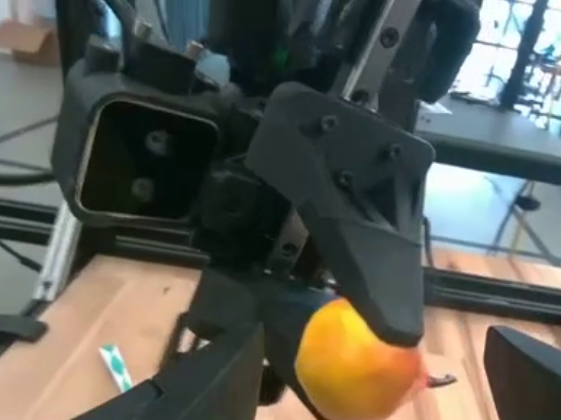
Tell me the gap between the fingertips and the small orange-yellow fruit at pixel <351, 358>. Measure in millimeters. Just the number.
9
